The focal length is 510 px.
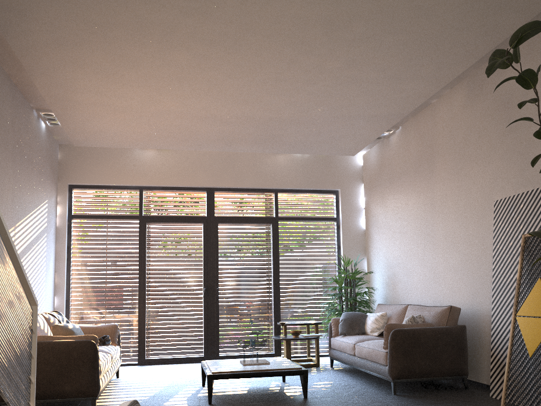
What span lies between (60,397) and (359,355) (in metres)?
3.42

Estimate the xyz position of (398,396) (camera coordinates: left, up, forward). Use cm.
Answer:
(-133, -200, 520)

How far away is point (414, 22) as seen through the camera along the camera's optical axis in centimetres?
461

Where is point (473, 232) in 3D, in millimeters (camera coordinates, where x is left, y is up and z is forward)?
(-2313, -331, 5818)

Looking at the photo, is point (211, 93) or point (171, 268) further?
point (171, 268)

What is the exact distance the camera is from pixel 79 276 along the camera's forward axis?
8.21m

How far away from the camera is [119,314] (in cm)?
822

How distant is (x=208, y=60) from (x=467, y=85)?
3.02 m

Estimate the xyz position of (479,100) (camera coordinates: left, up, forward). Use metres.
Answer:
(-2.34, 1.14, 5.81)

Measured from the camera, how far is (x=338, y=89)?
6.04 metres

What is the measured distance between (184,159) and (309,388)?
14.8 ft

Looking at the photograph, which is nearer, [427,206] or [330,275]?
[427,206]

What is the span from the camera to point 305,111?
6.73 m

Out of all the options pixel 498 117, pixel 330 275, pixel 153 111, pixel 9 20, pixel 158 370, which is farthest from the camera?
pixel 330 275

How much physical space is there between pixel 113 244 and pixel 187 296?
147 centimetres

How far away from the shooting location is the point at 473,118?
233 inches

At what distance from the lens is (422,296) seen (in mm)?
6959

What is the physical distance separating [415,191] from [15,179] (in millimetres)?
5144

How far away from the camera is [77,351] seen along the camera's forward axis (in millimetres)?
4744

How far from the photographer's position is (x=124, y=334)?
8178mm

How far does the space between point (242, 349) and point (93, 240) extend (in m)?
3.02

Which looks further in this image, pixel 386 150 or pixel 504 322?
pixel 386 150

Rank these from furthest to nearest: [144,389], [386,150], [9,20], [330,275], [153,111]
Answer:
[330,275]
[386,150]
[153,111]
[144,389]
[9,20]
